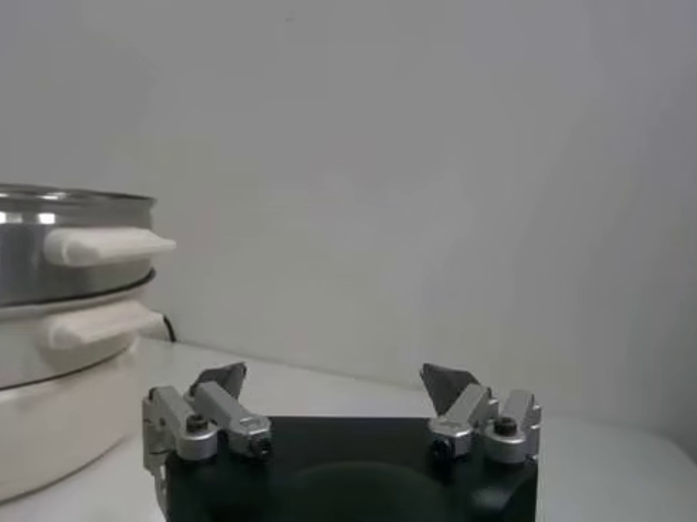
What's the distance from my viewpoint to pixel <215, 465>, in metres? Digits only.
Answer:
0.138
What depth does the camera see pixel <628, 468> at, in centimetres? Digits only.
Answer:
46.9
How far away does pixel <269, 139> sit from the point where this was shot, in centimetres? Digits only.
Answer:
62.3
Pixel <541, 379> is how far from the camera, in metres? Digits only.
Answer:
0.576
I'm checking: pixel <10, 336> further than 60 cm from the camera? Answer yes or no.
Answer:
No
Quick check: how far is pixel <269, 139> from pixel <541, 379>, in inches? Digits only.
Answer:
18.1
